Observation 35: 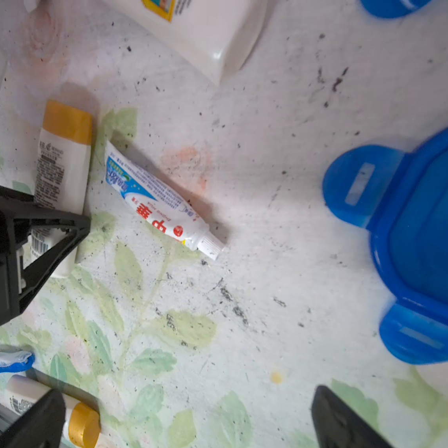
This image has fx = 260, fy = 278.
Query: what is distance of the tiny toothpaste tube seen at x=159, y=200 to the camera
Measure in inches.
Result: 6.6
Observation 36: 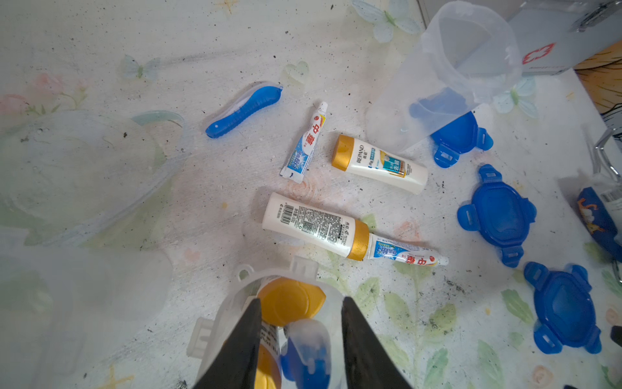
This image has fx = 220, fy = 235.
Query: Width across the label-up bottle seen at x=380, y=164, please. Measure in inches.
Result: 1.3
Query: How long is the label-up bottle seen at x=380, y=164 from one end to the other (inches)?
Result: 4.6
